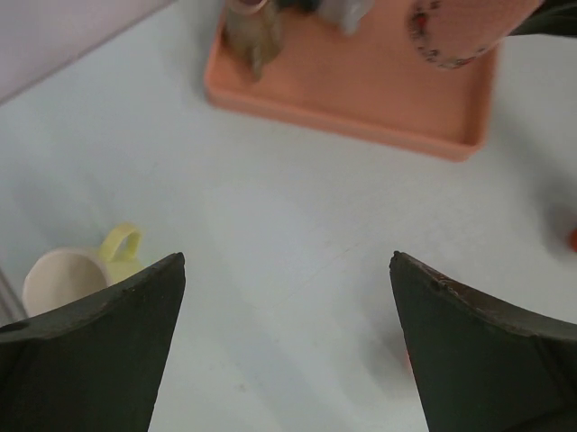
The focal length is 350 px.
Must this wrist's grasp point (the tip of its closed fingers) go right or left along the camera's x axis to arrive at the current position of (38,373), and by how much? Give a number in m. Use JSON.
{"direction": "left", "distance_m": 0.044}

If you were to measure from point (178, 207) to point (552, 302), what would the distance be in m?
0.495

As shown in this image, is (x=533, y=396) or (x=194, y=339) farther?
(x=194, y=339)

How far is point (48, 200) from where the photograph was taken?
0.436 metres

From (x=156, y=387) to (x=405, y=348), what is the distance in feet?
1.288

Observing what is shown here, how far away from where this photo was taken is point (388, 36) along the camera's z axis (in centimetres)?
44.6

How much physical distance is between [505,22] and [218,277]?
374mm

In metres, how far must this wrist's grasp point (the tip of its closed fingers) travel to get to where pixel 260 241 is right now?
0.297

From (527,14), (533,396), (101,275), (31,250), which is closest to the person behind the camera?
(533,396)

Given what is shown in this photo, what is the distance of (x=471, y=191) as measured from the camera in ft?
1.491

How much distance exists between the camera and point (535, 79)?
46.2cm

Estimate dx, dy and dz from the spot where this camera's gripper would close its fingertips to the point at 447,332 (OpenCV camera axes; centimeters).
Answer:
(4.4, 1.3, -5.5)

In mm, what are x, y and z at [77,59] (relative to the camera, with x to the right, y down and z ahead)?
(-276, -205, 448)

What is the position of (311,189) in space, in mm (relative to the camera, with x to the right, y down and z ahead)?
(25, -37, 448)

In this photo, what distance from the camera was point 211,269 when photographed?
0.440 m

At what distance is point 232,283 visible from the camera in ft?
1.445

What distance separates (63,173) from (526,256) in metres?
0.602

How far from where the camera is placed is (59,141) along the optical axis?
0.439 metres

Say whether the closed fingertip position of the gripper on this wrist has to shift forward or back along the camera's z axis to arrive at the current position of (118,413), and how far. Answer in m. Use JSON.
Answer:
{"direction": "back", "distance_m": 0.057}

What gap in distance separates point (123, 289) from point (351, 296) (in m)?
0.372

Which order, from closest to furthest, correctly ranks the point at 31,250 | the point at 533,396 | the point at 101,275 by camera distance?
1. the point at 533,396
2. the point at 101,275
3. the point at 31,250

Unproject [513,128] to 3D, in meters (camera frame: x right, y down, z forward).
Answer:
(0.292, -0.119, 0.459)

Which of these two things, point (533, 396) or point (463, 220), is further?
point (463, 220)

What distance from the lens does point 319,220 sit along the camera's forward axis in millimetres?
447

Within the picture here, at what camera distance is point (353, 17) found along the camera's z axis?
416 millimetres

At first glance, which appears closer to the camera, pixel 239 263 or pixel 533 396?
pixel 533 396

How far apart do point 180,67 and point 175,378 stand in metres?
0.392
